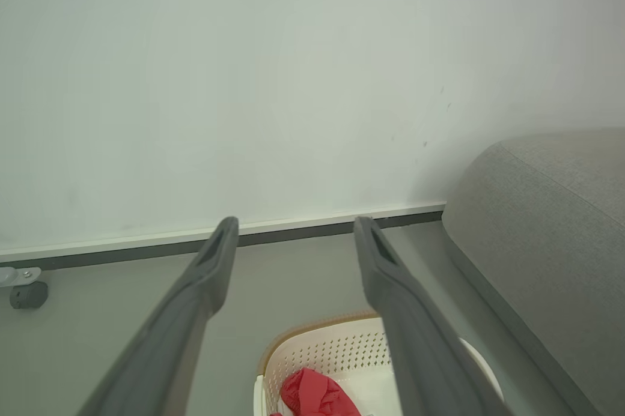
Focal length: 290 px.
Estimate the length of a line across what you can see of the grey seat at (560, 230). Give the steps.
Actual size: about 44.2 cm
Endpoints: (560, 134), (560, 392)
Apparent size = 392 - 134 = 258 px
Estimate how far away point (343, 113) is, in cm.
57.4
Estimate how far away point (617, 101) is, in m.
0.71
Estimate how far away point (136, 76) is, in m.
0.46
